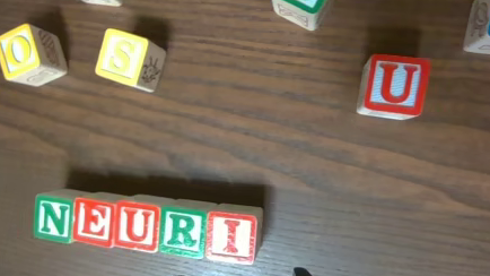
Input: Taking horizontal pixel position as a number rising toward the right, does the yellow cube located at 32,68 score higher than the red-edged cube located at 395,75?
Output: No
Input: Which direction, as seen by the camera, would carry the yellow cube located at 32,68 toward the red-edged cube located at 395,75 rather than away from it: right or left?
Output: Right
